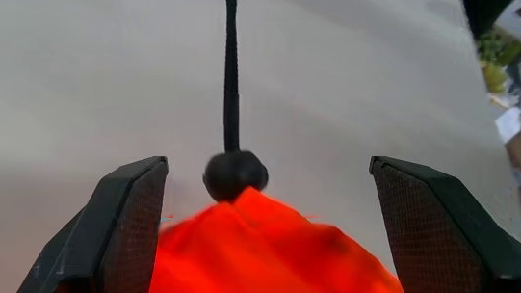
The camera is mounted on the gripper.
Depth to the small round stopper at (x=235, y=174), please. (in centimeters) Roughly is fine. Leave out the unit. 11
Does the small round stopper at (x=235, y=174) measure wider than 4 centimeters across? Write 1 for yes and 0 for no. 0
